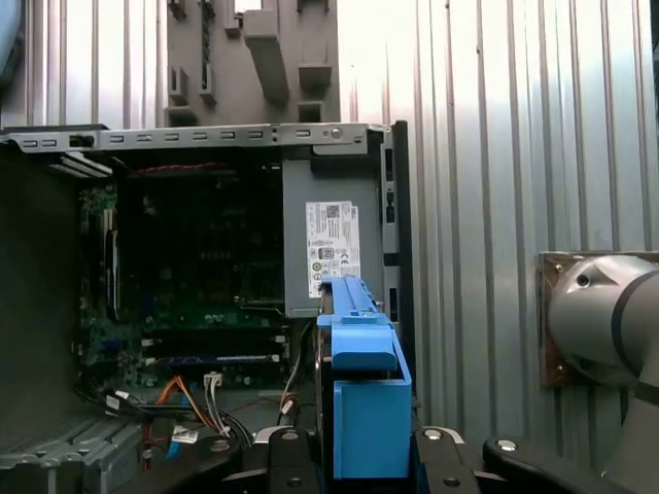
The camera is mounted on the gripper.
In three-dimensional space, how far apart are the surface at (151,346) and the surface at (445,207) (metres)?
I'd say 0.378 m.
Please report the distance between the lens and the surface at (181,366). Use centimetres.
45.3 cm.
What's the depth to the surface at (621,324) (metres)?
Around 0.386 m.
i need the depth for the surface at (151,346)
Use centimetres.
45.6 cm, roughly.
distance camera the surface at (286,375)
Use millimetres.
The camera is 467 mm from the surface at (286,375).
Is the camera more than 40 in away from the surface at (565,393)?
No.
